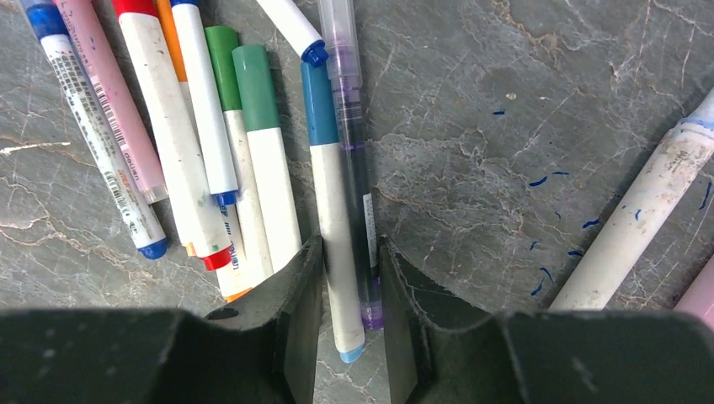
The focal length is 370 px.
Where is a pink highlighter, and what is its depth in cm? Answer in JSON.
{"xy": [80, 18], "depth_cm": 13.5}
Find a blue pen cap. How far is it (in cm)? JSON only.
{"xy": [323, 135], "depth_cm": 13.4}
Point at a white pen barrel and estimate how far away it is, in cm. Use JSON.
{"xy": [678, 160], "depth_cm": 12.4}
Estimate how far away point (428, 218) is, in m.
0.149
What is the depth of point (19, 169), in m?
0.159
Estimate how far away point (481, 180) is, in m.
0.144
